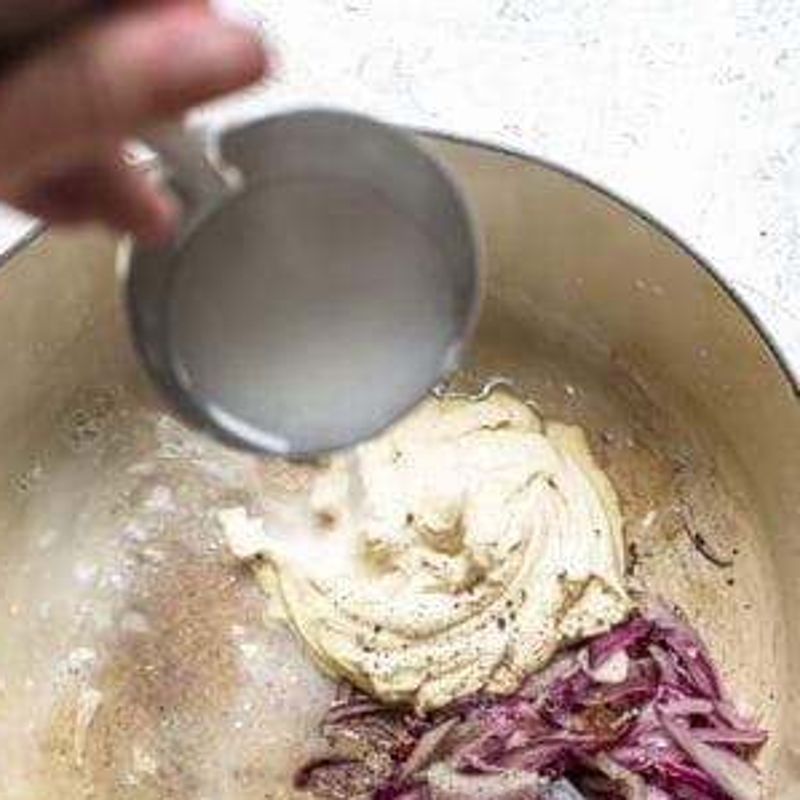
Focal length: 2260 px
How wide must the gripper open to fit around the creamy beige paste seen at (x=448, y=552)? Around 4.4 in
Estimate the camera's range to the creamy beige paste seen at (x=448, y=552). Around 27.4 in
